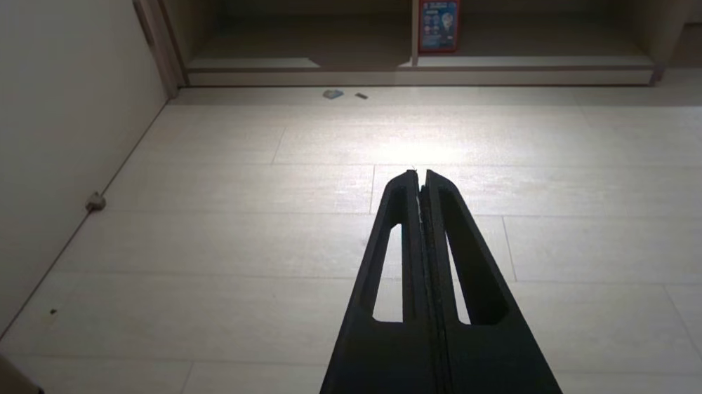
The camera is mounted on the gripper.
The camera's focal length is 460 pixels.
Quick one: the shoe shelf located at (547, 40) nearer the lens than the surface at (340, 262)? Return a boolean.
False
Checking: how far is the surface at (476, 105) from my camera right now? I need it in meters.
1.438 meters.
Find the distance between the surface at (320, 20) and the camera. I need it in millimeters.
1826 millimeters.
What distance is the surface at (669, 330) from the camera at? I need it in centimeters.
79.8 centimeters.
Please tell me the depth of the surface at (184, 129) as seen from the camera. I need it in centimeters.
142.5 centimeters.
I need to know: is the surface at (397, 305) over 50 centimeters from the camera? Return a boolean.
True
